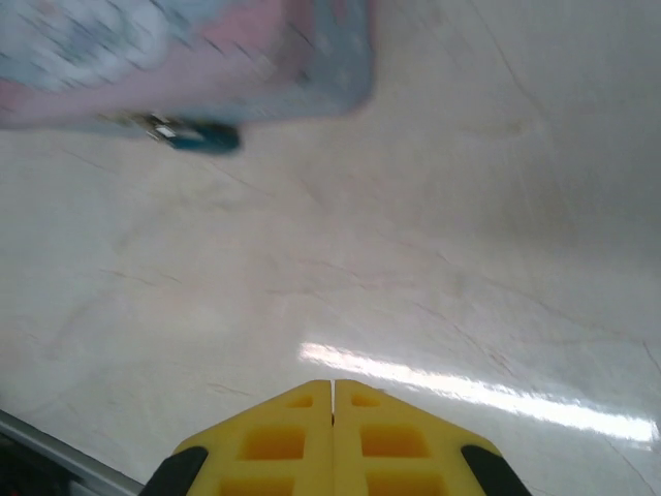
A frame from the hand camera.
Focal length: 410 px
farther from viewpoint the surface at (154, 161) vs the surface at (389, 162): surface at (154, 161)
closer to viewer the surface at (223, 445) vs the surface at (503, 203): surface at (223, 445)
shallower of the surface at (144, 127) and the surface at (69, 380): surface at (144, 127)
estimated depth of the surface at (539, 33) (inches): 5.7
